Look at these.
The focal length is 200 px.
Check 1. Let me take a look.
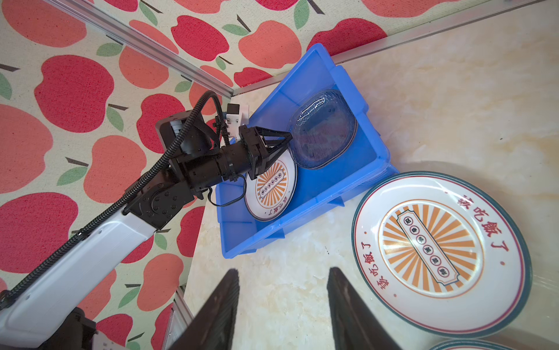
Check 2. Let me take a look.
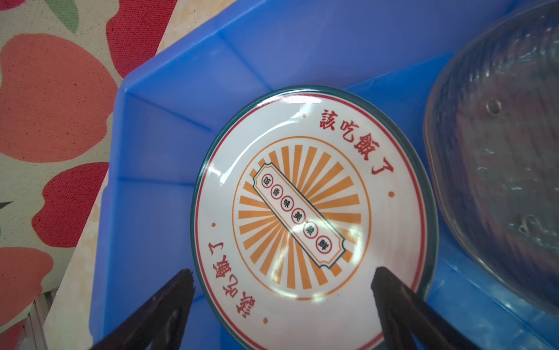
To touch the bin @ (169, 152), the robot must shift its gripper 9.8 cm to the left, 2.1 cm up and 9.9 cm forward.
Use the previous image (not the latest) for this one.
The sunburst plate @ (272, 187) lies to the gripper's left.
